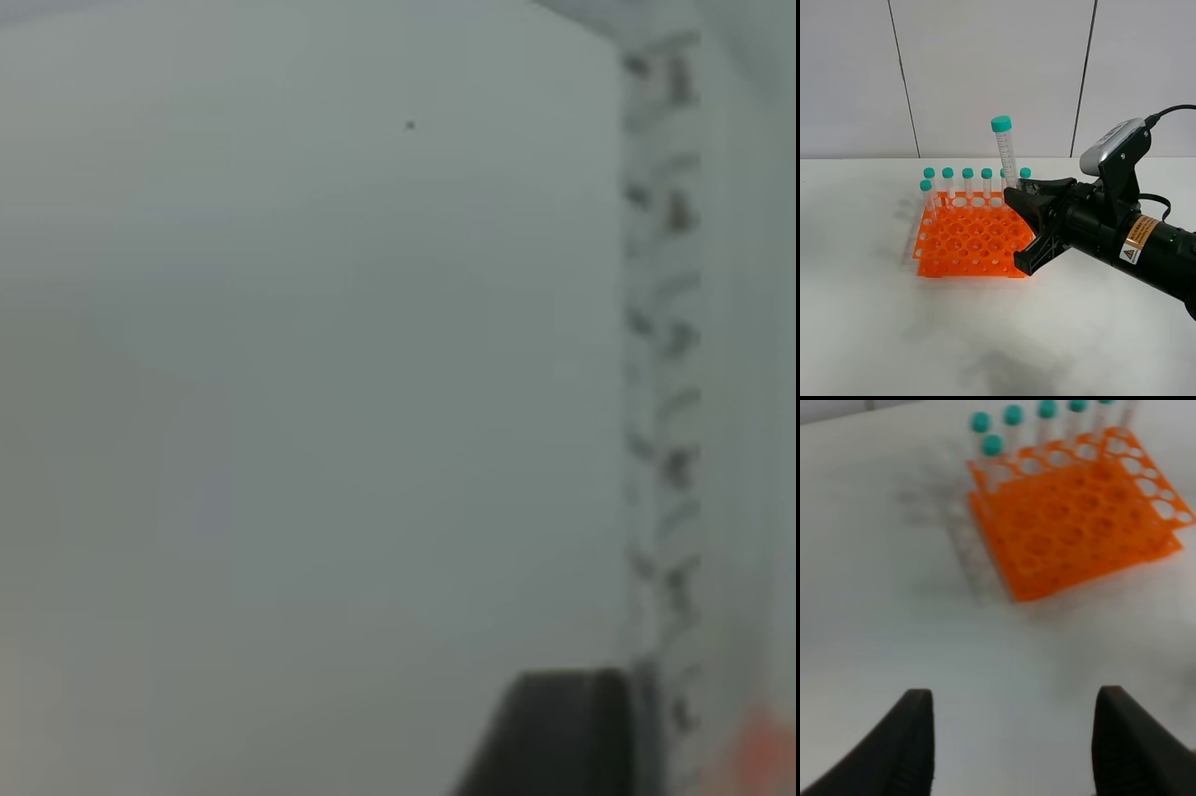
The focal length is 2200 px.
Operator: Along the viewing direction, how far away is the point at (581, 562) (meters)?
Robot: 0.516 meters.
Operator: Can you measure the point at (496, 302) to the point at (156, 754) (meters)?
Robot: 0.193 meters.
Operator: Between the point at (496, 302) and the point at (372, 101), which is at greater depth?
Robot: The point at (372, 101).
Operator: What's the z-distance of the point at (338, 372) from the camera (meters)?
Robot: 0.590 meters.
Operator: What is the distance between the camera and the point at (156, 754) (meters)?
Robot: 0.469 meters.
